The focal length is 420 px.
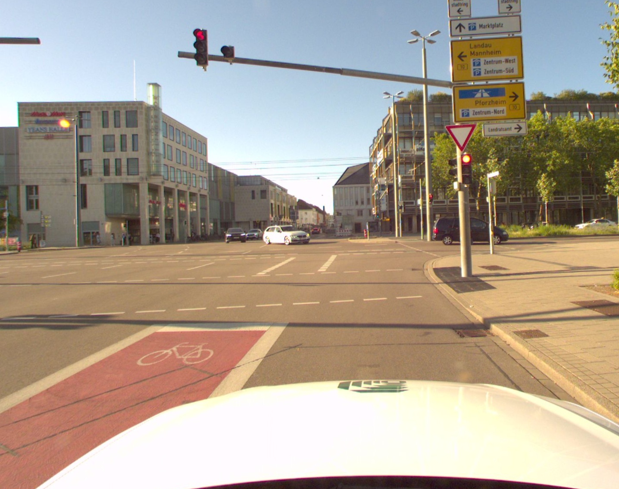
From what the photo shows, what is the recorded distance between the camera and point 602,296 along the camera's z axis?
681cm

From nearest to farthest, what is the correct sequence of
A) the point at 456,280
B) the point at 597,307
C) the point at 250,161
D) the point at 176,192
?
the point at 597,307, the point at 456,280, the point at 250,161, the point at 176,192

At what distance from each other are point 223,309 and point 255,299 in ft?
3.01

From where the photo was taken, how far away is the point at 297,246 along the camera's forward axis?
91.8 feet

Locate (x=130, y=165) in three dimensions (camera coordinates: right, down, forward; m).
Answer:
(-25.82, -11.63, 65.51)

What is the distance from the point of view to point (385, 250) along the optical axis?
861 inches

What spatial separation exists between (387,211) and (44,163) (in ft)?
168

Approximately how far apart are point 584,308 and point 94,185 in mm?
69773

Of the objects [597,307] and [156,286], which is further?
[156,286]

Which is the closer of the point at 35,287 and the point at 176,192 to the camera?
the point at 35,287

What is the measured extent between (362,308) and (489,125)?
632 centimetres

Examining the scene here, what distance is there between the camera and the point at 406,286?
9.63m

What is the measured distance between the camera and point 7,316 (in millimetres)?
8190

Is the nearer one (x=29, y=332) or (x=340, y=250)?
(x=29, y=332)

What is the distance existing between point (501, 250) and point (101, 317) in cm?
1717

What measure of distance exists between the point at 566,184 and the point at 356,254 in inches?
1751

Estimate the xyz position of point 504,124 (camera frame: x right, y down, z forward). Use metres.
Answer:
(5.17, -3.11, 10.28)

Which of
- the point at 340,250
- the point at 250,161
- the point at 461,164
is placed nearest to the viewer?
the point at 340,250

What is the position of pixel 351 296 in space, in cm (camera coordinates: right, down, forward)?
(93, 107, 876)

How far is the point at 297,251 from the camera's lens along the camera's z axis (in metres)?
23.9

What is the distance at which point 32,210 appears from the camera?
219 ft

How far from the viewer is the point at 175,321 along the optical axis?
7192mm

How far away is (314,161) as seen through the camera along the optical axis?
112 feet
